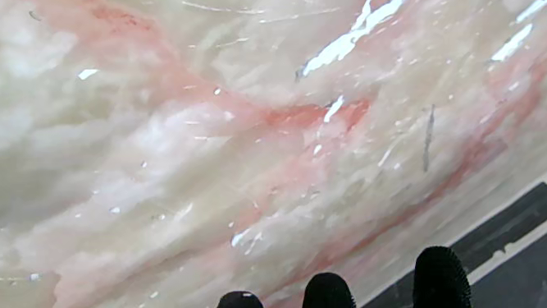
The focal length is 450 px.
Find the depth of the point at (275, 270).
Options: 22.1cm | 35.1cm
35.1cm

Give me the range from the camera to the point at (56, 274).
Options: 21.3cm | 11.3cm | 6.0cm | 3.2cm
21.3cm

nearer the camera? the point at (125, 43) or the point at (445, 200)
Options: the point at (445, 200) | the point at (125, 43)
the point at (125, 43)

